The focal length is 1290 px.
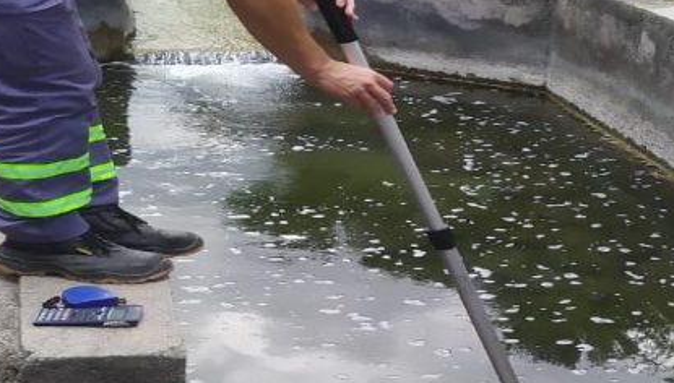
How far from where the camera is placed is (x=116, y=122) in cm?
655

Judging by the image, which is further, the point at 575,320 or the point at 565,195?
the point at 565,195

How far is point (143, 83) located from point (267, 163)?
1747mm

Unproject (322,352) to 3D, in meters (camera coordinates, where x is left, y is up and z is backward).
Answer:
(0.04, -0.50, -3.98)

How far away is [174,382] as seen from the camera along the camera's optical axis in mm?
2531

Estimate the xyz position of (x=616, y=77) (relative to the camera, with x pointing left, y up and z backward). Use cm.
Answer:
(-142, 58, -653)

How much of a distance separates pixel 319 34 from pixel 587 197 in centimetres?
282

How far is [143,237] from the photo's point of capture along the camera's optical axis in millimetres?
3162

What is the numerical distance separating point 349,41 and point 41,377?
3.27ft

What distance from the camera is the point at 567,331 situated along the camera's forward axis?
424cm

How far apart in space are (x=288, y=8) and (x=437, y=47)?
511cm

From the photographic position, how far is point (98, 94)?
6977 mm

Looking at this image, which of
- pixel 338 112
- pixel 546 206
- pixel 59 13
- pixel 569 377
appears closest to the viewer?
pixel 59 13

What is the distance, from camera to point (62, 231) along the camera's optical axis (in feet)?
9.36

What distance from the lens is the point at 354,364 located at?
3917 millimetres

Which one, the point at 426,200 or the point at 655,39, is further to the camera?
the point at 655,39

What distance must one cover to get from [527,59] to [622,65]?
95 centimetres

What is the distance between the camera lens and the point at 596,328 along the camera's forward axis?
4.28 meters

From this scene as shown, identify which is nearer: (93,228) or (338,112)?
(93,228)

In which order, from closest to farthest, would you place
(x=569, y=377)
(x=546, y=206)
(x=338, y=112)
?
(x=569, y=377)
(x=546, y=206)
(x=338, y=112)

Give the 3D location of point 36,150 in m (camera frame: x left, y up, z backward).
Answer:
(0.63, 0.09, -2.73)

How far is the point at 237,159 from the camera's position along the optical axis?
5.89m

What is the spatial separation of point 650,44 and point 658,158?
1.85 ft
